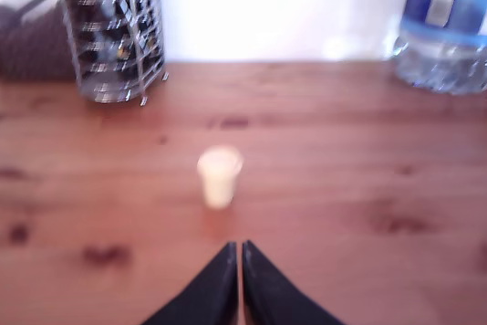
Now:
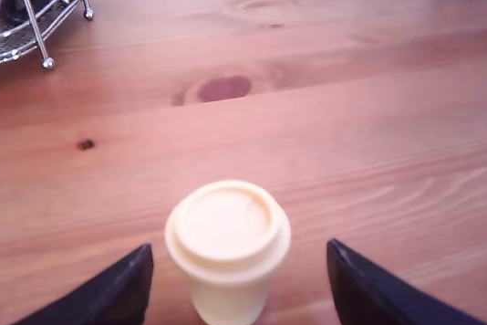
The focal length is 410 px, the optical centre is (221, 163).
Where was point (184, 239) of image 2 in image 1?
[204, 160]
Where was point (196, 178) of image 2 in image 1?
hidden
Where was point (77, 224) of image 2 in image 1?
[158, 169]
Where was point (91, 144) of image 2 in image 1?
[164, 141]
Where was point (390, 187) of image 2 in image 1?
[302, 172]
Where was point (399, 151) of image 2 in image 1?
[314, 159]
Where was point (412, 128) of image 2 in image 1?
[325, 151]
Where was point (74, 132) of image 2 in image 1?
[156, 135]
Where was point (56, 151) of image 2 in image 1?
[148, 142]
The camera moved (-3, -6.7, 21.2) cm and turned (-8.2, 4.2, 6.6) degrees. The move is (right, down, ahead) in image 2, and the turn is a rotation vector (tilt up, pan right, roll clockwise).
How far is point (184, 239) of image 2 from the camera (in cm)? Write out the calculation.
Same point in image 1: (204, 160)
Lens distortion: small
Corrected for the turn = (204, 160) rotated by (8.2, -4.2, -6.6) degrees = (170, 105)
Shift in y = 105 - 239 = -134 px
Pixels from centre = 105 - 163 = -58 px
Depth = (focal length * move down - pixels from centre * move ahead) / shift = (410 * (-6.7) - (-58) * 21.2) / (-134) = (-2747 - (-1229.6)) / (-134) = -1517.4 / (-134) = 11.3 cm
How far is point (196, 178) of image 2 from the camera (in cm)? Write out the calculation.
Same point in image 1: hidden, so can't triangulate
Depth ≈ 19.4 cm
